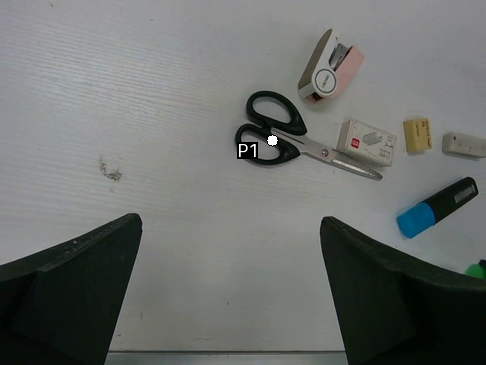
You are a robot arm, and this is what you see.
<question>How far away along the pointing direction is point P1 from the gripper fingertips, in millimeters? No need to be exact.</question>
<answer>116 mm</answer>
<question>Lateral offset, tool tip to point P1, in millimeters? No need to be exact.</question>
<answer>34 mm right</answer>
